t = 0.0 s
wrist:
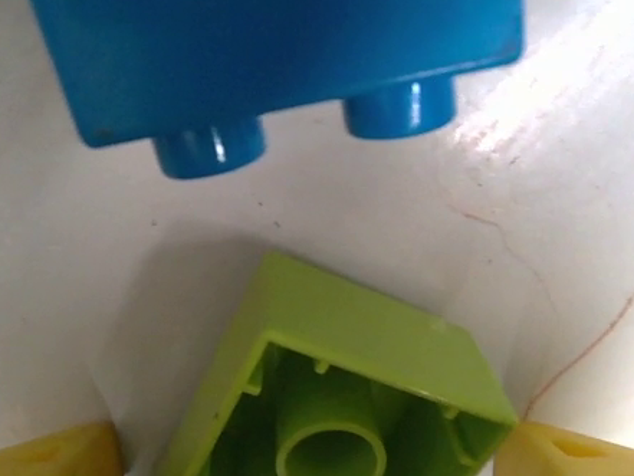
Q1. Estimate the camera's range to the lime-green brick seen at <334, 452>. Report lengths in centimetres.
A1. 7.3

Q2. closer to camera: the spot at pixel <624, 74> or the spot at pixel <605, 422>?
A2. spot at pixel <624, 74>

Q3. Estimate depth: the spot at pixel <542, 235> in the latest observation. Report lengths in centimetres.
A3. 8.0

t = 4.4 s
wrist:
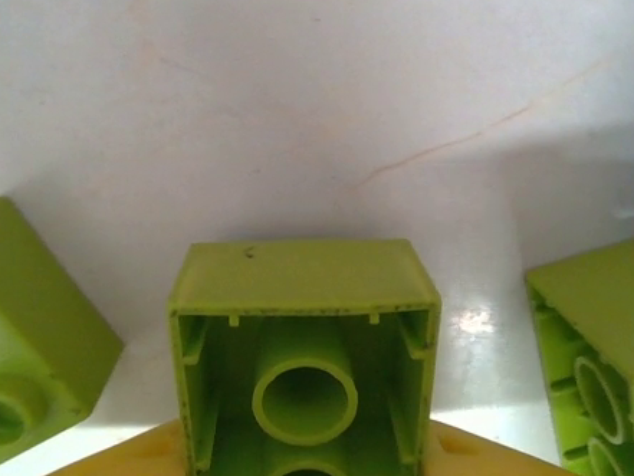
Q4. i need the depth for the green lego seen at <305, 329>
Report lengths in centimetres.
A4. 7.9

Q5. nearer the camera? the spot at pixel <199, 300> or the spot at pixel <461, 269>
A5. spot at pixel <199, 300>

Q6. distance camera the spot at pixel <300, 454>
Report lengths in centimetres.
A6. 8.0

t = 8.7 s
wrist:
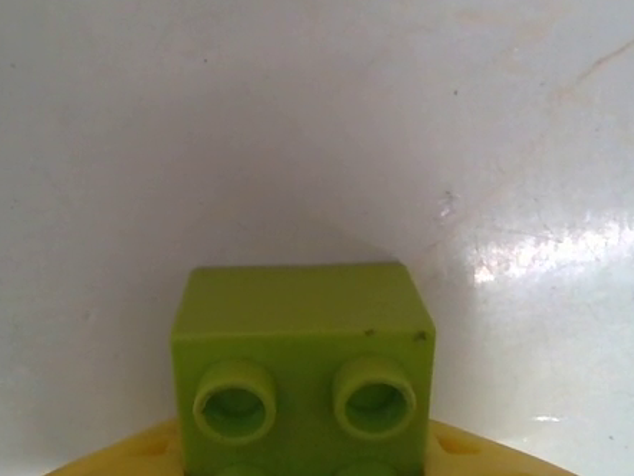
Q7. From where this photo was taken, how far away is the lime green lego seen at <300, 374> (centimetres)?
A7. 6.4

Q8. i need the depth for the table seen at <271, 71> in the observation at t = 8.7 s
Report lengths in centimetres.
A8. 7.1

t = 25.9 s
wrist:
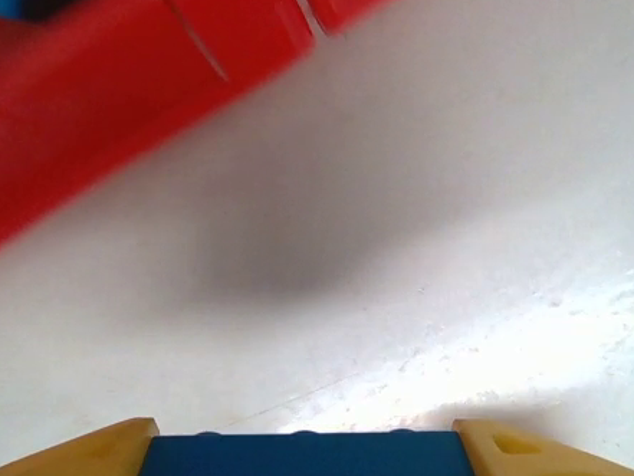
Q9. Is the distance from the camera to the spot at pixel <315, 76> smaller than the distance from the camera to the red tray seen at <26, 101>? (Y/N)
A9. N

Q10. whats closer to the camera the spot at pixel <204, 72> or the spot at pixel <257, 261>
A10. spot at pixel <204, 72>

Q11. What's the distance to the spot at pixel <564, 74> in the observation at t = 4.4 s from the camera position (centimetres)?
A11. 8.4

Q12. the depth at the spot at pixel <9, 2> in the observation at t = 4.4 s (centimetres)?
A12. 7.6

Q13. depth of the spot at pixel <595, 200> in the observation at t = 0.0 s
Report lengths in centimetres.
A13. 7.8

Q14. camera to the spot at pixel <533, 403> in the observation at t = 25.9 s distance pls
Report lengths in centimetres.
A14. 14.2

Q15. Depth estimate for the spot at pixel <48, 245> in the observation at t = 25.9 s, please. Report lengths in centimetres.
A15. 13.2

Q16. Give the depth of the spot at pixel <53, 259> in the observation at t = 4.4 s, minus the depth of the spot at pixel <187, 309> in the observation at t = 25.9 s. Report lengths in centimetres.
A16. -4.9

